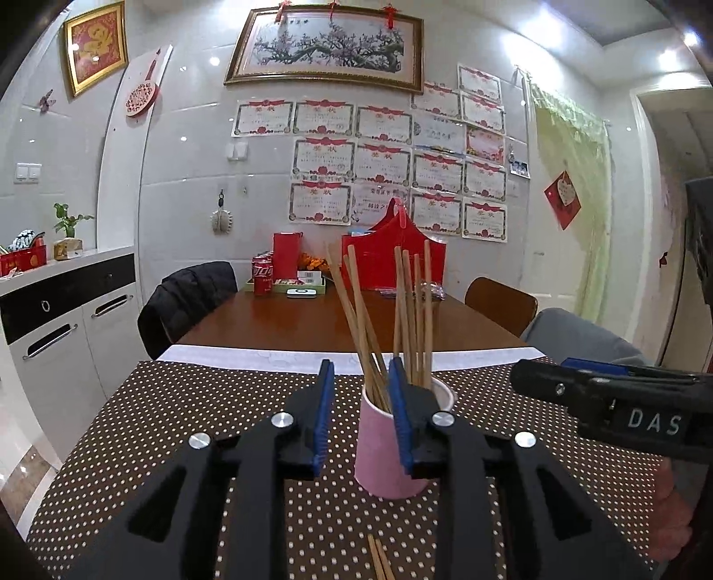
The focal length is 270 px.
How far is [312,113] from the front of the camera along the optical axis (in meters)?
1.020

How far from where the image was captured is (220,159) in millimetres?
1021

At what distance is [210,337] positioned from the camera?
0.525m

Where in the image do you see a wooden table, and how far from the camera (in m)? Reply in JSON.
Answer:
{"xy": [312, 321], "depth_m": 0.677}

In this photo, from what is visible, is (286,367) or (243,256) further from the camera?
(243,256)

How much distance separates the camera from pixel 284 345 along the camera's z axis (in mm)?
527

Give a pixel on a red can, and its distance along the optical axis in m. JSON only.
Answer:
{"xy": [263, 277], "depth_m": 0.864}

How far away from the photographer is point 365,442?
214mm

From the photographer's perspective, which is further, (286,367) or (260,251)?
(260,251)

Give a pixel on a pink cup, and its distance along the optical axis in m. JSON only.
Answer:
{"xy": [383, 451], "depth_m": 0.199}

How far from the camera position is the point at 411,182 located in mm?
1160

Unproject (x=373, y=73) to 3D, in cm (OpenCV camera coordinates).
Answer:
(7.0, -107.0, 97.8)

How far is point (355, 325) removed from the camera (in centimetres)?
23.8

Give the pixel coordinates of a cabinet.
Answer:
[67,321]

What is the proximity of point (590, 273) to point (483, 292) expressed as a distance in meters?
1.354

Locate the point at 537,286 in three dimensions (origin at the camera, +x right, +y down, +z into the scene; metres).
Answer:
(1.142, -0.078, 1.493)

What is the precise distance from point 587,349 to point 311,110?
4.428 feet

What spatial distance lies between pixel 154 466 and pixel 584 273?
2.419 meters

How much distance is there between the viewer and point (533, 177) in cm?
122.1

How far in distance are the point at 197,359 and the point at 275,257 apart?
2.169 ft

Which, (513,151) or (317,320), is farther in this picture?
(513,151)
